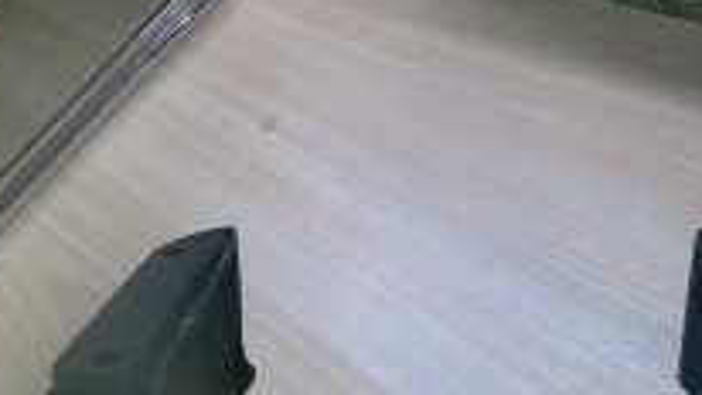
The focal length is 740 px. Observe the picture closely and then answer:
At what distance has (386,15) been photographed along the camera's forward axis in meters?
0.24

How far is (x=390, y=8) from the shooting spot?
0.24 m

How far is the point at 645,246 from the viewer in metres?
0.16

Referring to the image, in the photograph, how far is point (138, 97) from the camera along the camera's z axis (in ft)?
0.90

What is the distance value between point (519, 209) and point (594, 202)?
1.8 cm

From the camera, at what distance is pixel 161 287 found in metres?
0.09

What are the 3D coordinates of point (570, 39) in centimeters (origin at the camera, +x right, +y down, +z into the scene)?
(6.0, -4.3, 19.9)

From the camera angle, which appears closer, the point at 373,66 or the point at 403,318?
the point at 403,318

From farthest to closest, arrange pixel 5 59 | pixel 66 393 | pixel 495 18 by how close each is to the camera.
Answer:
pixel 5 59 > pixel 495 18 > pixel 66 393

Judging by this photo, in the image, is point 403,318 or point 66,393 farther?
point 403,318

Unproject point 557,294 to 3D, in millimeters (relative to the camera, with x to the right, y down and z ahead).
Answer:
(45, 21, 159)

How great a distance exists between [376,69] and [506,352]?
10.3 cm

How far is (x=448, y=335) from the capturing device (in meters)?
0.17

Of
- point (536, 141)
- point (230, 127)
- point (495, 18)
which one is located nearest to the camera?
point (536, 141)

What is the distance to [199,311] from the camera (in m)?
0.08

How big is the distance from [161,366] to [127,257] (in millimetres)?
163

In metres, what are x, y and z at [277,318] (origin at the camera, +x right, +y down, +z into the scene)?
(-0.018, 0.031, 0.189)

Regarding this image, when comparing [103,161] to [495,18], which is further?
[103,161]

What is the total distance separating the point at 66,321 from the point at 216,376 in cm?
15.0

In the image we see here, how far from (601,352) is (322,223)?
8.3cm

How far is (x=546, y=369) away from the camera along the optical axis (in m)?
0.15

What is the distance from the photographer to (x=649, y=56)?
18.4 centimetres

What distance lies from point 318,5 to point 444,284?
0.410ft
